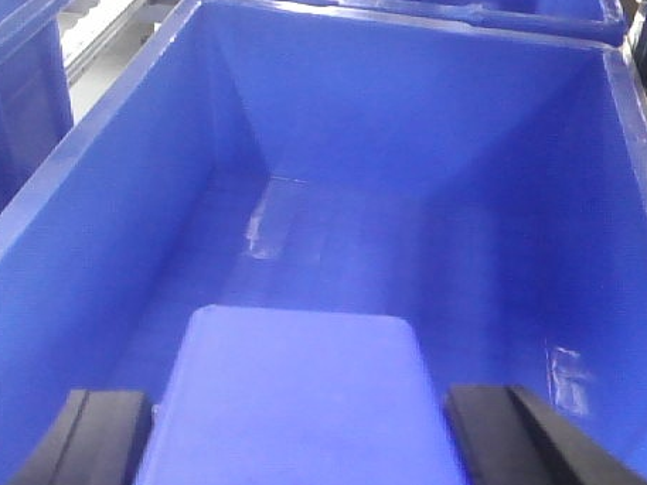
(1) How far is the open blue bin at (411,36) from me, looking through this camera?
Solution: Roughly 0.574 m from the viewpoint.
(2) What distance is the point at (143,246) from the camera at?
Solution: It's about 0.520 m away.
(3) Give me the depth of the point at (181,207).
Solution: It's 0.597 m away.
